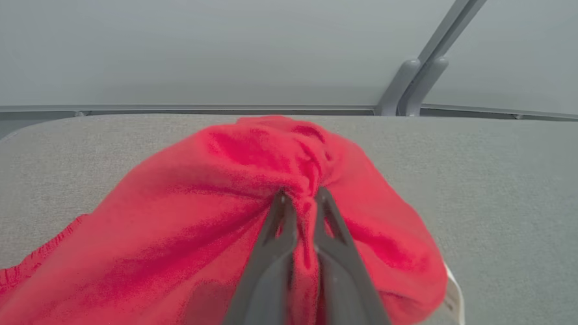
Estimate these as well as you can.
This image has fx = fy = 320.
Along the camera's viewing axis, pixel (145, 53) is 0.557 meters out.
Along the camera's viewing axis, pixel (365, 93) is 0.707 meters out.
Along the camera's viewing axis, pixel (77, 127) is 0.371 meters out.
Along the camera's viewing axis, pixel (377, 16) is 0.537 meters out.
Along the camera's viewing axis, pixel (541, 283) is 0.336 meters out.
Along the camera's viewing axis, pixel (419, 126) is 0.444 meters out.
